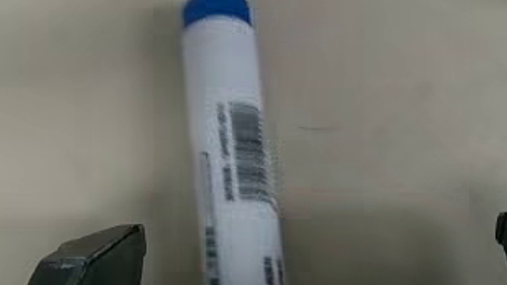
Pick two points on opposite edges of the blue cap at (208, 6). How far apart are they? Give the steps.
Actual span ≈ 1.3 cm
Edges: (182, 8), (248, 5)
Span in the image = √((248 − 182)² + (8 − 5)²) = 66 px
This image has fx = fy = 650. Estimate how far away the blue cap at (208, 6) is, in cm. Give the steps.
Depth = focal length × actual span / span in the image = 650 × 1.3 / 66 = 12.8 cm
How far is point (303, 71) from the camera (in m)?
0.14
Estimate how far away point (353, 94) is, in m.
0.13
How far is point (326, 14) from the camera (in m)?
0.14
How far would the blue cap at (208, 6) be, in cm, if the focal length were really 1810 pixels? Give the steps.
Depth = focal length × actual span / span in the image = 1810 × 1.3 / 66 = 35.7 cm
